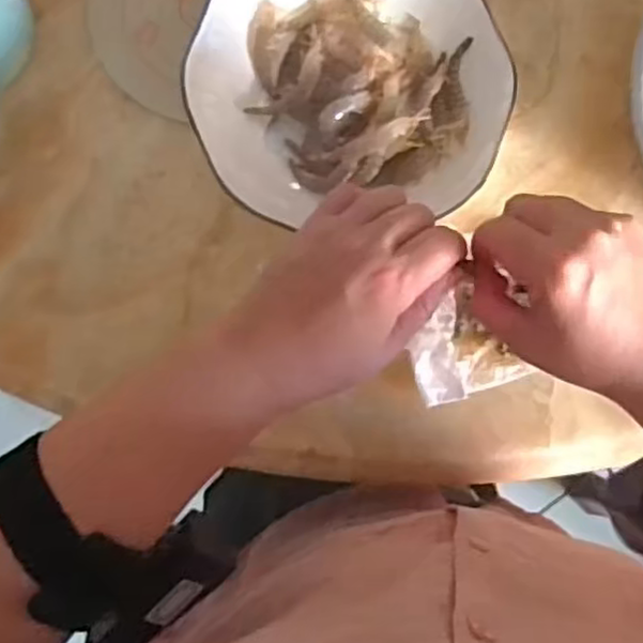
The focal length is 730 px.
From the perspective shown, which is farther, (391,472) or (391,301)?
(391,472)

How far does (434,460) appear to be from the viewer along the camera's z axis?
46.6 cm

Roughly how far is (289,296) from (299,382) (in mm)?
39

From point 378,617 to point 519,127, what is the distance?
1.042 ft

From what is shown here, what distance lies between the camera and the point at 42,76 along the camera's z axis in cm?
49.5

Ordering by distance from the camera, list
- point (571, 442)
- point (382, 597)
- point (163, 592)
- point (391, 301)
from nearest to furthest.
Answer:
point (382, 597), point (391, 301), point (163, 592), point (571, 442)

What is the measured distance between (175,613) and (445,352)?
0.654 feet

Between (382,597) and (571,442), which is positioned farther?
(571,442)

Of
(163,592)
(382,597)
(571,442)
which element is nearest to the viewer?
(382,597)

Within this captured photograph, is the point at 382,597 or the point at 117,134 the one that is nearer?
the point at 382,597

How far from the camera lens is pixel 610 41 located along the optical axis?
46.0 centimetres

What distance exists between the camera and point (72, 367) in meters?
0.490

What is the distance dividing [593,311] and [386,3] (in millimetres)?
262

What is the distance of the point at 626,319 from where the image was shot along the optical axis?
1.010 feet

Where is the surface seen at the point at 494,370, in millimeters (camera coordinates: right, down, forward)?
(112, 30, 462)

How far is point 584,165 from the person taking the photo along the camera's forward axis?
462mm

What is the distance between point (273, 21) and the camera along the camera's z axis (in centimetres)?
45.4

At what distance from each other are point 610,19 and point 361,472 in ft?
1.126

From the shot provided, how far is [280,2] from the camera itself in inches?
17.92

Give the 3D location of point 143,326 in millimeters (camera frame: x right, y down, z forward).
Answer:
(-107, 0, 487)

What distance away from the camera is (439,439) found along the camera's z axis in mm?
465

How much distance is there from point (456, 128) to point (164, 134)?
7.34 inches

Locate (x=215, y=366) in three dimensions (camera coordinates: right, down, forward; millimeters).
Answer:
(-43, 17, 338)
